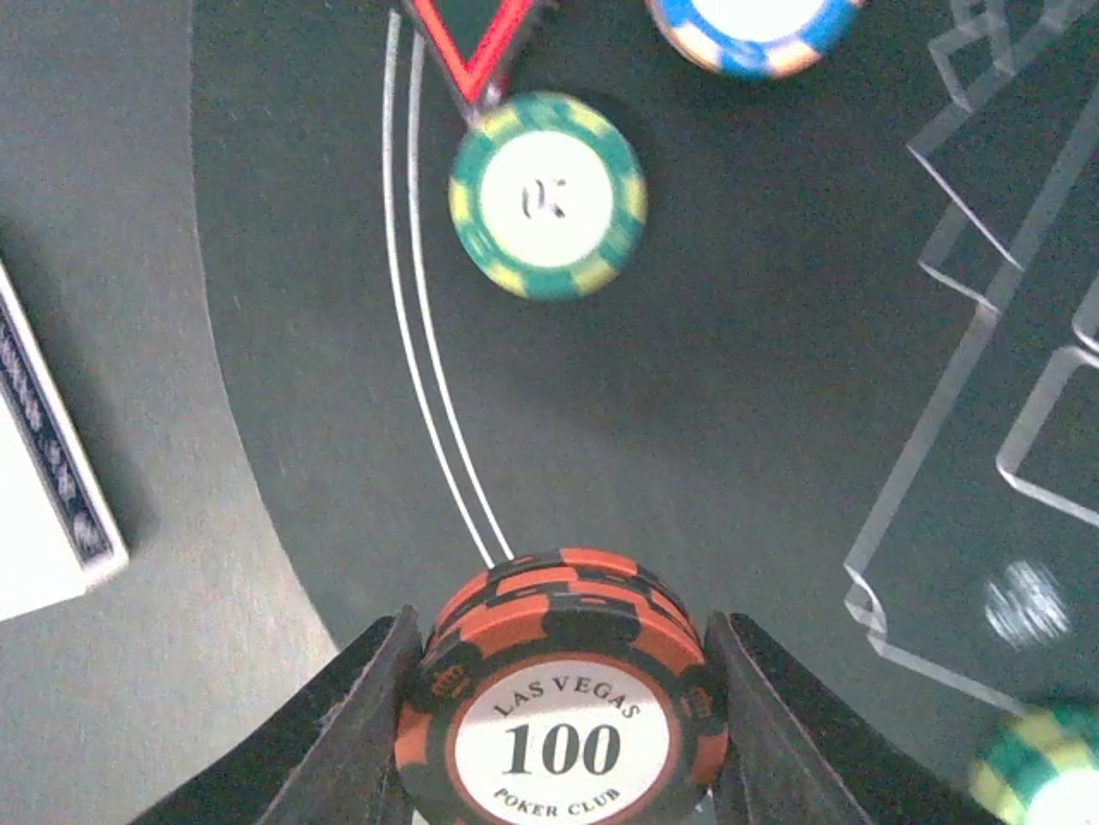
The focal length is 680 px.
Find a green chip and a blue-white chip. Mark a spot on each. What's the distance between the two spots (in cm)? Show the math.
Green chip: pixel (546, 184), depth ≈ 14.0 cm
Blue-white chip: pixel (749, 38), depth ≈ 13.2 cm
Offset in the image plane ≈ 4.8 cm
Depth offset = 14.0 − 13.2 = 0.8 cm
Total distance = √(offset in the image plane² + depth offset²) = √(4.8² + 0.8²) = 4.9 cm
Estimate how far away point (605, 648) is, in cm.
7.5
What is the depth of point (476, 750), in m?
0.078
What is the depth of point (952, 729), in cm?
16.7
